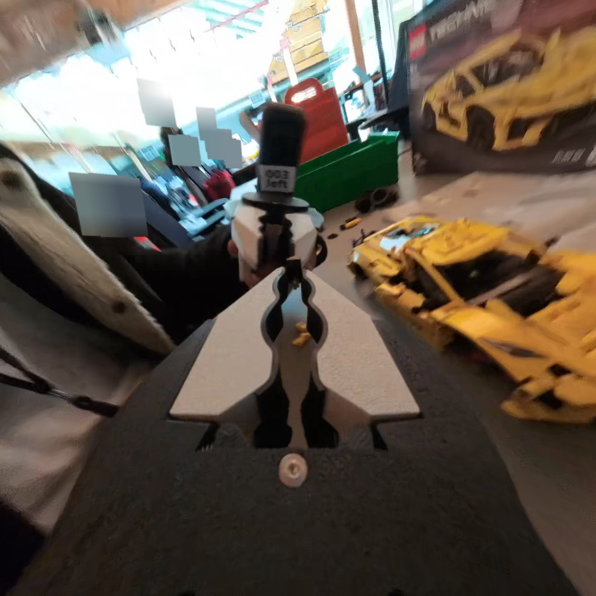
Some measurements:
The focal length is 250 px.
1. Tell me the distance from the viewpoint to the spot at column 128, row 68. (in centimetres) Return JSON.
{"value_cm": 404.2}
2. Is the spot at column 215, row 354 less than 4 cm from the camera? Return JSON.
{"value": false}
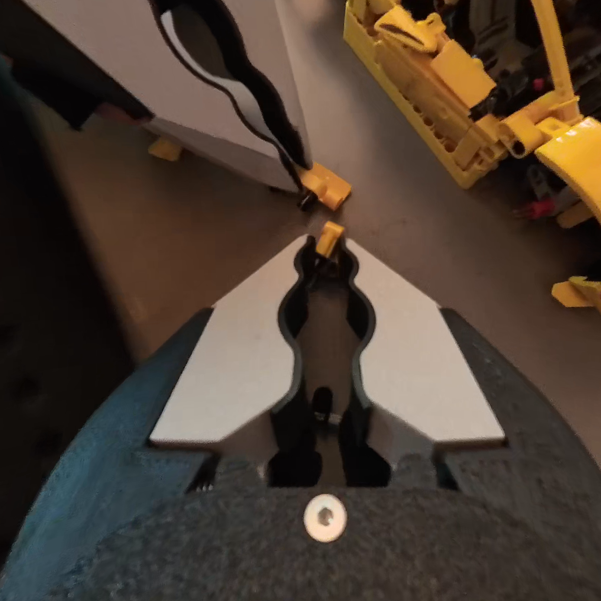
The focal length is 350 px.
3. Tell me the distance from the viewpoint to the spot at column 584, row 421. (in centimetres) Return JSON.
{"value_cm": 13.7}
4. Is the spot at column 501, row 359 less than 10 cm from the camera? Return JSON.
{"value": true}
